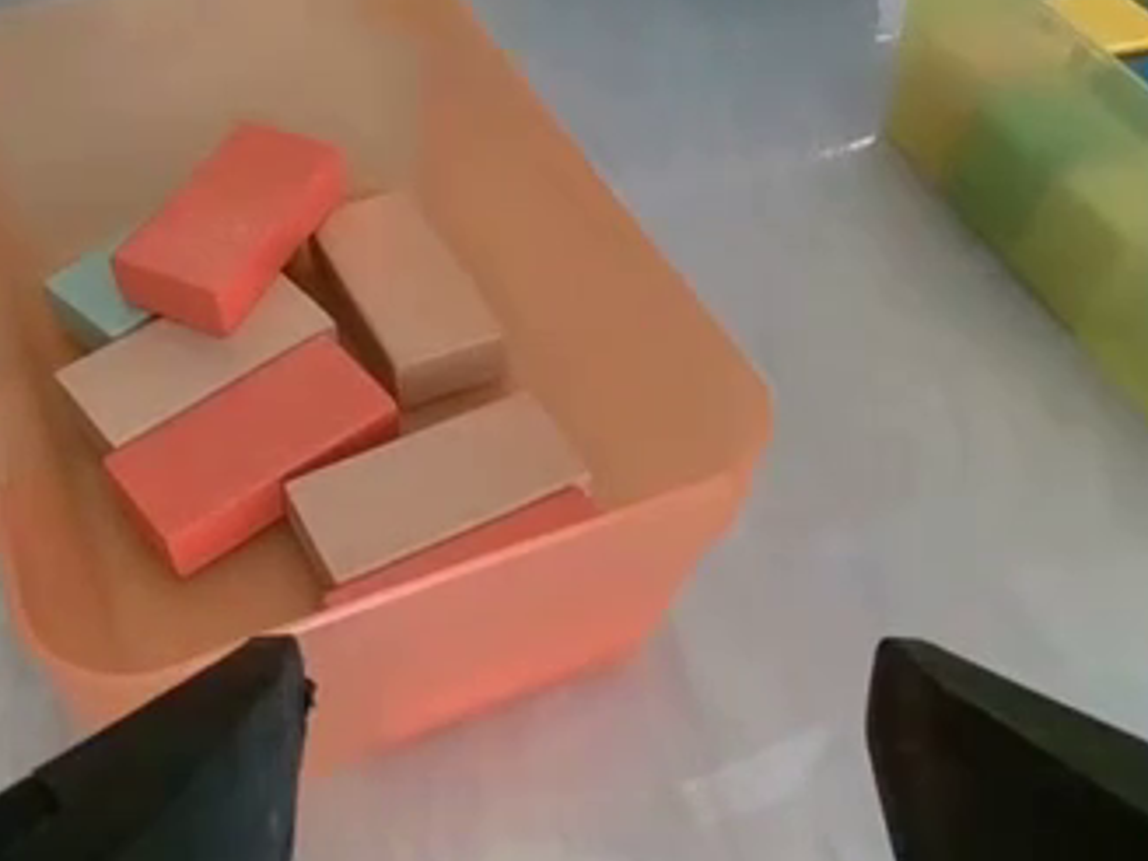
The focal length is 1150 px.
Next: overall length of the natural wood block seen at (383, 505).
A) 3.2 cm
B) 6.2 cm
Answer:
B
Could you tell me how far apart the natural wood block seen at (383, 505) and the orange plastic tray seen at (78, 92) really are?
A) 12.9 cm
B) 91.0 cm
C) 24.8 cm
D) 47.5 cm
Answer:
A
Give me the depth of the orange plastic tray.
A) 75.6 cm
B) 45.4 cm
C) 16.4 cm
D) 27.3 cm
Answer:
D
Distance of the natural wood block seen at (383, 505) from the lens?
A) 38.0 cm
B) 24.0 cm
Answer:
B
